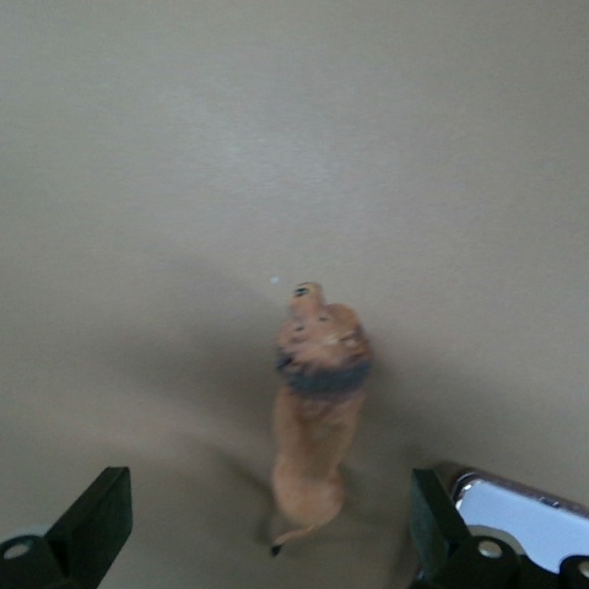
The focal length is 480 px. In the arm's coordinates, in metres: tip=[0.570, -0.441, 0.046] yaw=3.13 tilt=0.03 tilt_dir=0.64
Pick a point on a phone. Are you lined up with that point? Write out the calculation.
Phone: at (550, 528)
Spot straight below the gripper: (275, 461)
Error right in the image ≈ 0.121 m
Error up in the image ≈ -0.050 m
Image right, in the arm's axes = (cos(yaw), sin(yaw)) = (cos(3.13), sin(3.13)) = (-1.000, 0.012)
Image up, in the arm's axes = (-sin(yaw), cos(yaw)) = (-0.012, -1.000)
Move = error right · image right + error up · image up = 0.121 · (-1.000, 0.012) + (-0.050) · (-0.012, -1.000) = (-0.120, 0.051) m
Goal = tip + move = (0.570, -0.441) + (-0.120, 0.051) = (0.450, -0.390) m
Distance to move = √((-0.120)² + 0.051²) = 0.130 m
Lined up (within 0.02 m)? 0.130 ≥ 0.02, so no
